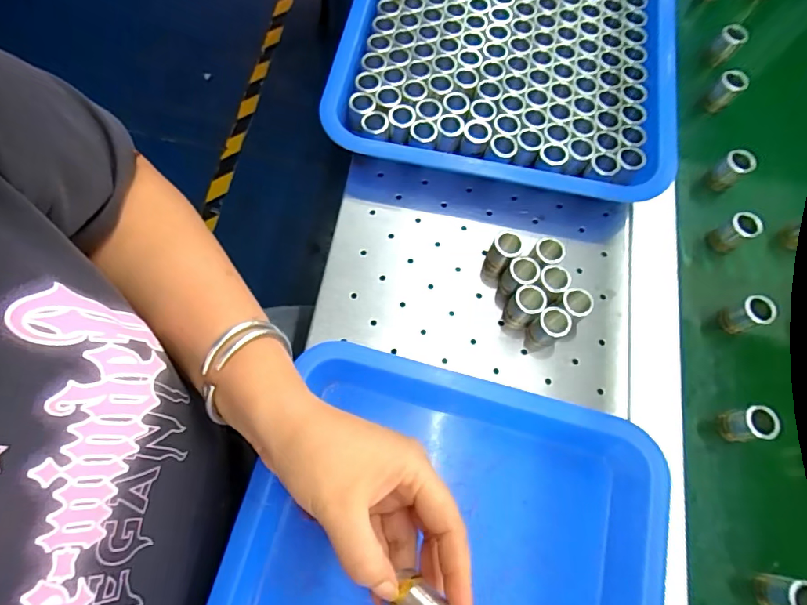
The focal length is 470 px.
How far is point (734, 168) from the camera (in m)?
0.407
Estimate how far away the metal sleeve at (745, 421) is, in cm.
34.5
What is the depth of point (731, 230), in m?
0.387
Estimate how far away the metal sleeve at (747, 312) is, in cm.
37.3
